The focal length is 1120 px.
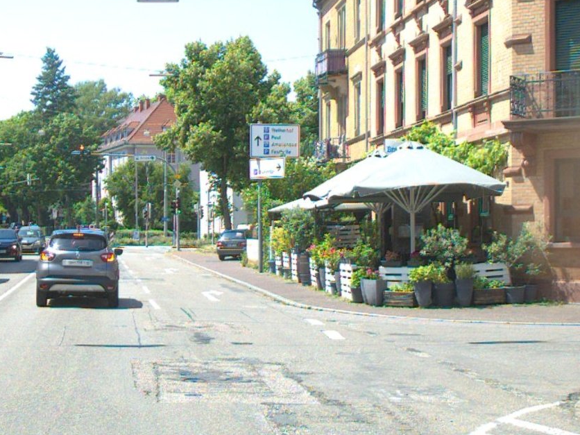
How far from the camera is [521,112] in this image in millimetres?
26602

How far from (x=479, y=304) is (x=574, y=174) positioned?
3812 mm

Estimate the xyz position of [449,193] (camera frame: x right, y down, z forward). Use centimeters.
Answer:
(411, -59, 2989)

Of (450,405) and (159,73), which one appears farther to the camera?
(159,73)

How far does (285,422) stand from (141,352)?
218 inches

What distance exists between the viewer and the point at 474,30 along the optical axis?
29583 millimetres

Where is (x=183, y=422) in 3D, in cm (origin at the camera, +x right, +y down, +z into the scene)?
(-87, 162, 919)

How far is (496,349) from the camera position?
16.3 m

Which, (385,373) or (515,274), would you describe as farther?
(515,274)

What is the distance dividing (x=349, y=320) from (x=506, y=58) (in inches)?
356

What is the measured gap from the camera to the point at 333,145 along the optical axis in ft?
148

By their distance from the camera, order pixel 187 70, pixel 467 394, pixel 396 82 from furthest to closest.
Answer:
pixel 187 70, pixel 396 82, pixel 467 394

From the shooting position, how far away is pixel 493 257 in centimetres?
2601

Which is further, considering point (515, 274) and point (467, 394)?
point (515, 274)

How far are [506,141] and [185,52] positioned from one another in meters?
41.9

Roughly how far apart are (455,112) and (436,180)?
217 inches

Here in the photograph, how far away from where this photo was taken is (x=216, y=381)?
476 inches

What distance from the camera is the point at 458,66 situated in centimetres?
3085

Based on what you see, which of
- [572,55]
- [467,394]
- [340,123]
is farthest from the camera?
[340,123]

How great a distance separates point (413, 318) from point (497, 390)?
10.4m

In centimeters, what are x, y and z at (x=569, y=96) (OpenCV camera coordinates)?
(661, -274, 2773)

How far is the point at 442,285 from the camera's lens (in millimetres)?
25771

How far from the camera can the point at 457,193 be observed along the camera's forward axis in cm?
2989
